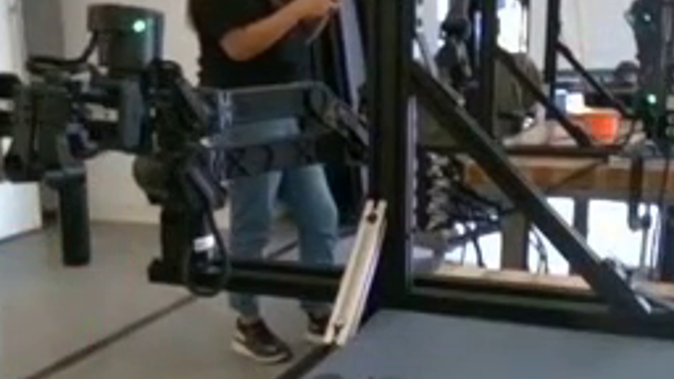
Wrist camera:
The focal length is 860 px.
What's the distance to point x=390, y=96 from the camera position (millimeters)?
about 820 mm
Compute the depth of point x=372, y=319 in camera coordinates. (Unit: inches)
about 32.5 in
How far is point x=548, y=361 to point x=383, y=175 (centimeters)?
about 24.0 cm
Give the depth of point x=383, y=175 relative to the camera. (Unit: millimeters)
about 836 mm
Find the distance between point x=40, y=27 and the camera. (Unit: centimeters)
about 460.6 cm
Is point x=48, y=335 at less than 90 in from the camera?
no
